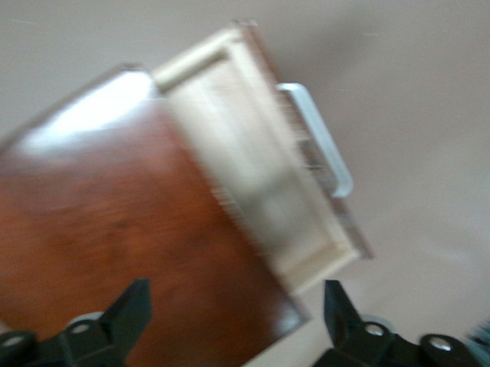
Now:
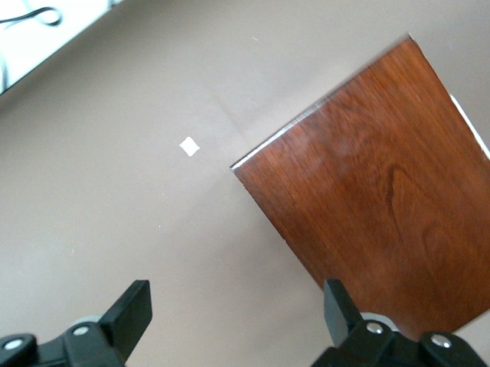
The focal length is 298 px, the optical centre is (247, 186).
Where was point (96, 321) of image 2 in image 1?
on the gripper
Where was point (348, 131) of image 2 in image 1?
[53, 182]
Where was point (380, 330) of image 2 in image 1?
on the gripper
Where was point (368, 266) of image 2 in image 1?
hidden
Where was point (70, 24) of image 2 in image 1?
out of view
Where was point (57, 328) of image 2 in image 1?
out of view
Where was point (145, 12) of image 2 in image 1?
out of view
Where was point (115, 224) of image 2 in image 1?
out of view
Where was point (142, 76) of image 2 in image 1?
out of view
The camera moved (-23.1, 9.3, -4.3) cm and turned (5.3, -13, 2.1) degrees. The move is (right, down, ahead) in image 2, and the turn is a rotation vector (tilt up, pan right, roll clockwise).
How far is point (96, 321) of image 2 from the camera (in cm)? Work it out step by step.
Match in image 1: it moves with the camera, so can't triangulate
Depth by eye ≈ 11.9 cm
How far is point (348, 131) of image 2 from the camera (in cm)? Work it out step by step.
Match in image 1: (53, 182)
Lens distortion: small
Without the rotation = (53, 182) rotated by (-5.3, 13, -2.1) degrees = (138, 214)
Shift in x = 138 - 348 = -210 px
Pixels from centre = 138 - 247 = -109 px
Depth = (focal length × move right - pixels from centre × move ahead) / shift = (298 × (-23.1) - (-109) × (-4.3)) / (-210) = (-6883.8 - 468.7) / (-210) = -7352.5 / (-210) = 35.0 cm
